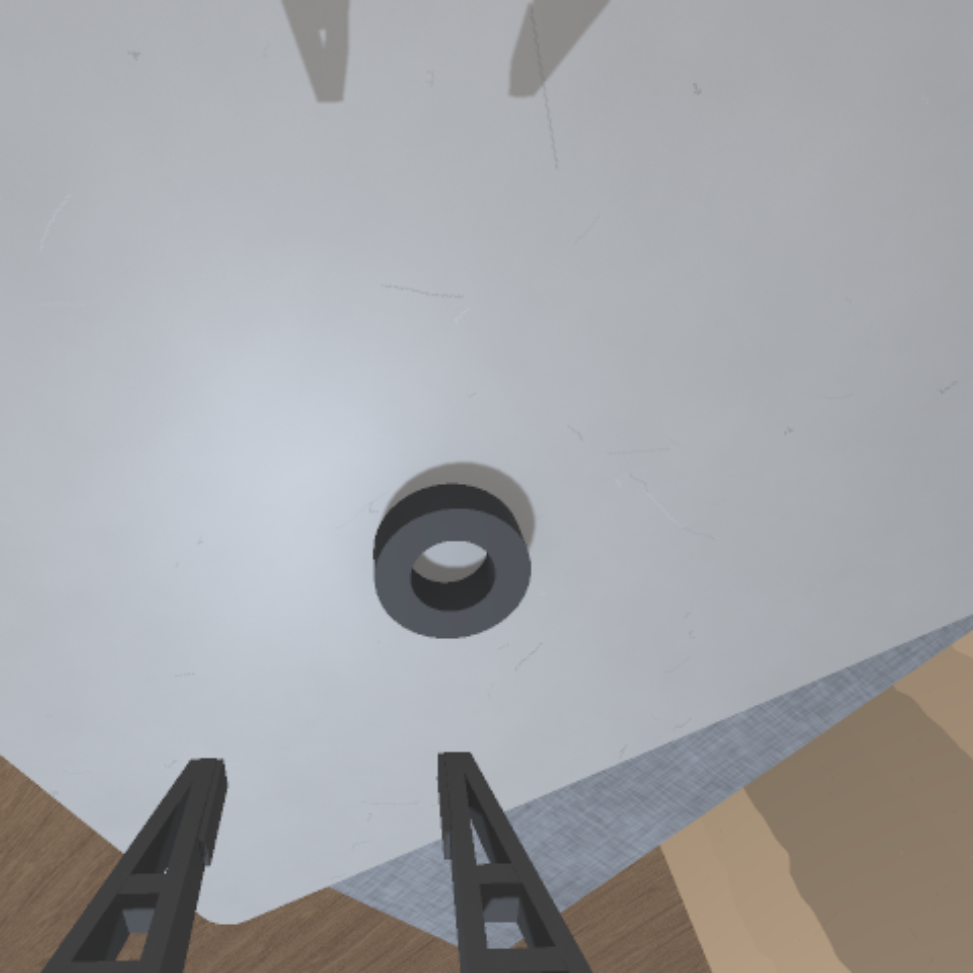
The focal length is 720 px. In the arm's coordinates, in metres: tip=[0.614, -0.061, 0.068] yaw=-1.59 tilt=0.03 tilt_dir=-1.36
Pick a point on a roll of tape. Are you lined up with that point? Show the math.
Roll of tape: pixel (459, 596)
Where the gripper would land: (344, 417)
Gap right in the picture ≈ 0.042 m
Gap up in the picture ≈ -0.073 m
Picture right, in the arm's axes = (cos(yaw), sin(yaw)) = (cos(-1.59), sin(-1.59)) = (-0.019, -1.000)
Picture up, in the arm's axes = (-sin(yaw), cos(yaw)) = (1.000, -0.019)
Move = gap right * picture right + gap up * picture up = 0.042 * (-0.019, -1.000) + (-0.073) * (1.000, -0.019) = (-0.074, -0.041) m
Target = tip + move = (0.614, -0.061) + (-0.074, -0.041) = (0.540, -0.102) m
Distance to move = sqrt((-0.074)^2 + (-0.041)^2) = 0.085 m
Lined up (within 0.02 m)? 0.085 >= 0.02, so no
